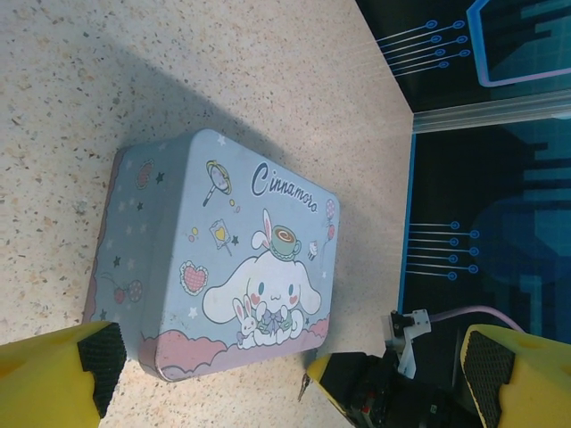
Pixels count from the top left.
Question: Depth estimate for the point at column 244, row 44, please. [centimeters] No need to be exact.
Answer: 32 centimeters

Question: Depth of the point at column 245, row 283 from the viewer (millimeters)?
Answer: 208 millimeters

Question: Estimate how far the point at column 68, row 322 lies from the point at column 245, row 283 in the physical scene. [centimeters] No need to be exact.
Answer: 10 centimeters

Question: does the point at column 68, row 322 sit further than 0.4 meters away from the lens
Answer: no

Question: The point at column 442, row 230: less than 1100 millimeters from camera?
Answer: yes

